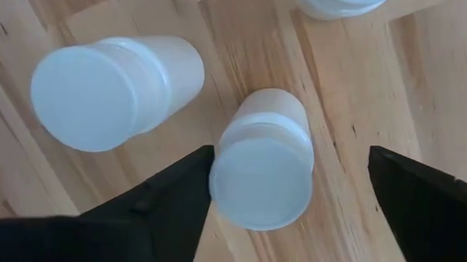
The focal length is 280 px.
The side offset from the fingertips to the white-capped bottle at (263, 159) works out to 12 mm to the left.
